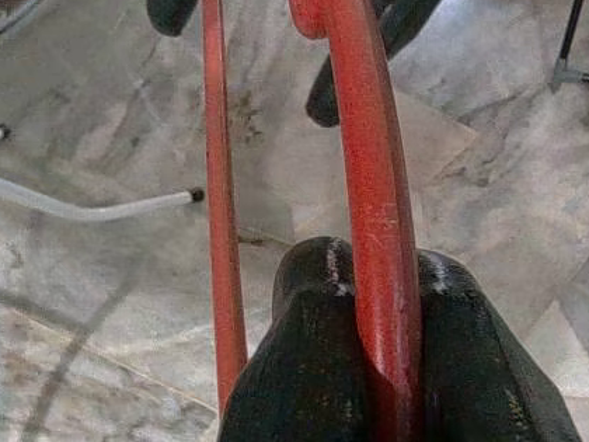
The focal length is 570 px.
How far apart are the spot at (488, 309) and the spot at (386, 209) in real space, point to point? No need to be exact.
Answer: 18 millimetres
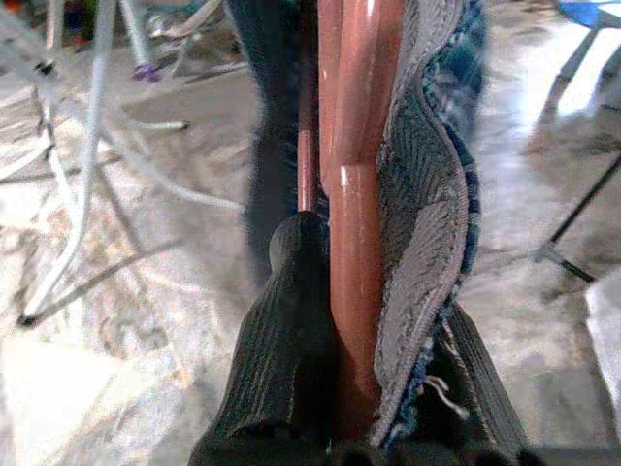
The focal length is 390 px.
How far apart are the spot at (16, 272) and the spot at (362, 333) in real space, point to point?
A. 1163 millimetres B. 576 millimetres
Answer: A.
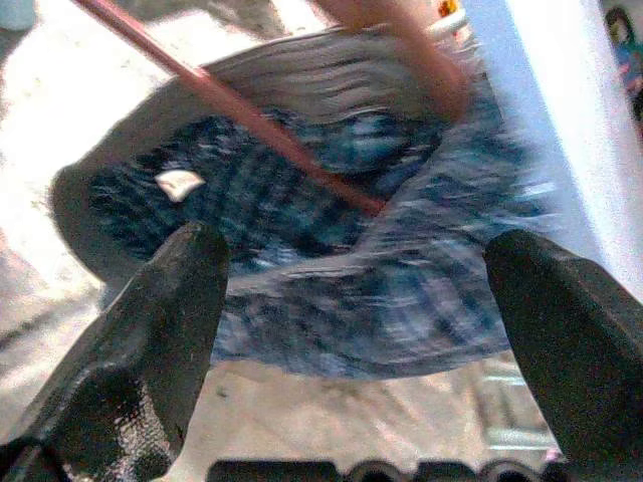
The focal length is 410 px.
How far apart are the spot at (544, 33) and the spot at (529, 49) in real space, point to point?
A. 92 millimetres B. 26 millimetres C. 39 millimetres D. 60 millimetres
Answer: C.
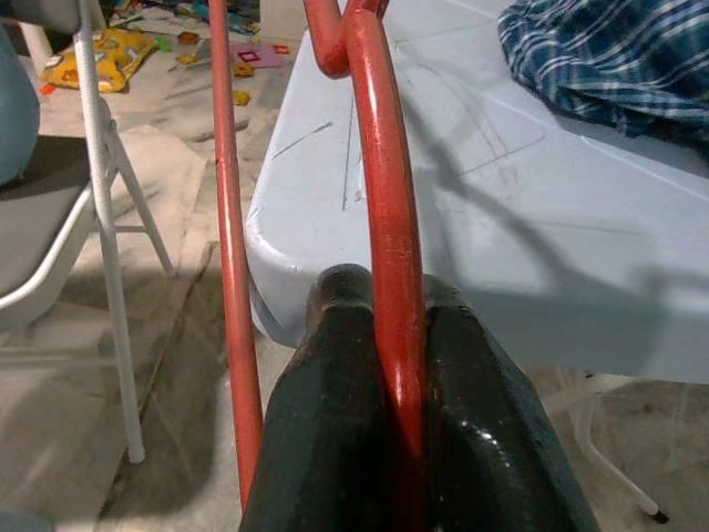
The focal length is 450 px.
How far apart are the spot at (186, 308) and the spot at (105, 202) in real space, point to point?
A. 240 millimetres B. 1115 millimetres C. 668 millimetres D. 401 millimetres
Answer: D.
